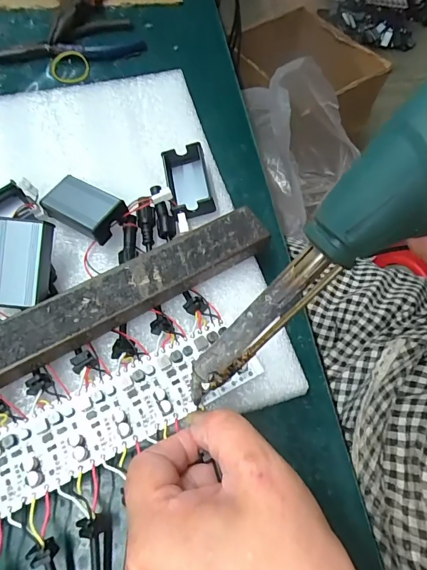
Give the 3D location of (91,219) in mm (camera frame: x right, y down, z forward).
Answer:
(-74, -40, 243)

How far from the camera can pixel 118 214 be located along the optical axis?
0.821 feet

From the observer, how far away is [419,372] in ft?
0.966

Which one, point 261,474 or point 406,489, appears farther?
point 406,489

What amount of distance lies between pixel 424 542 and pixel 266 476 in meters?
0.144

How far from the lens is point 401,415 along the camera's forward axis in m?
0.273

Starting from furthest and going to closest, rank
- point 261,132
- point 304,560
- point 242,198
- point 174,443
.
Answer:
1. point 261,132
2. point 242,198
3. point 174,443
4. point 304,560

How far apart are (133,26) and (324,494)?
1.384 feet

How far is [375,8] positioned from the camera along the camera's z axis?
1416 millimetres

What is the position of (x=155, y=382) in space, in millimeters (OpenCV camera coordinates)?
(-32, 54, 222)

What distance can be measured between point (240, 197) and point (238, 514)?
0.219 metres

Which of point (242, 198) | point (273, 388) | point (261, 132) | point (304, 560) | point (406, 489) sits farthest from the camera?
point (261, 132)

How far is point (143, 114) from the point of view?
1.023ft

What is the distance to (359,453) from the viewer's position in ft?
0.919

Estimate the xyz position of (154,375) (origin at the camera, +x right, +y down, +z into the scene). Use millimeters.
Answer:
(-33, 51, 223)

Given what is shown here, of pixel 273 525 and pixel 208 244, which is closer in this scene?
pixel 273 525

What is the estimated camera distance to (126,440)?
0.208 meters

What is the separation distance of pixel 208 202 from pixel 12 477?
0.189m

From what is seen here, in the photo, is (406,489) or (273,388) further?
(406,489)

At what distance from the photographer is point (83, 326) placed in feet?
0.706

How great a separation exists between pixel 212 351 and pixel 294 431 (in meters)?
0.083

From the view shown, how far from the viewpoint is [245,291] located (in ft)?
0.825

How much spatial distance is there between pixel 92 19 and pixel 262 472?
1.337 feet
